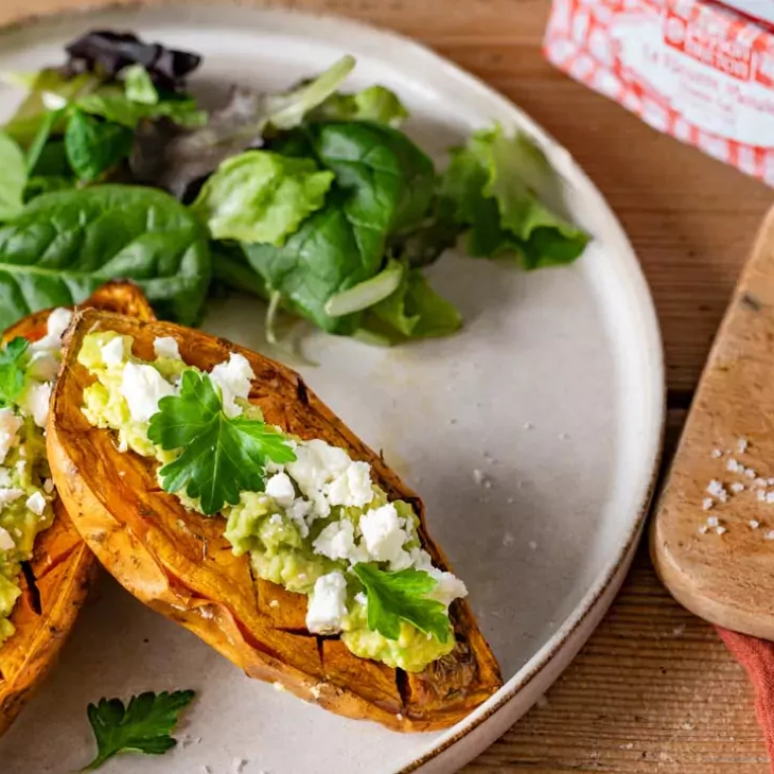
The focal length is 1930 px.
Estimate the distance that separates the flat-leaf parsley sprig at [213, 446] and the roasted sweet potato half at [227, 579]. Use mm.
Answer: 35 millimetres
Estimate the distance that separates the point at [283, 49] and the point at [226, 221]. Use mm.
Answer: 105 millimetres
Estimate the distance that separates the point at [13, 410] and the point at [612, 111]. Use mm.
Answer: 256 millimetres
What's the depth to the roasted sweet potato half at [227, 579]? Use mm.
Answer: 507 millimetres
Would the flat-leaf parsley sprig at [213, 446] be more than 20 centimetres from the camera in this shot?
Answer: Yes
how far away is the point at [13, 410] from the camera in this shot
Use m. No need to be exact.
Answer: 0.54 metres
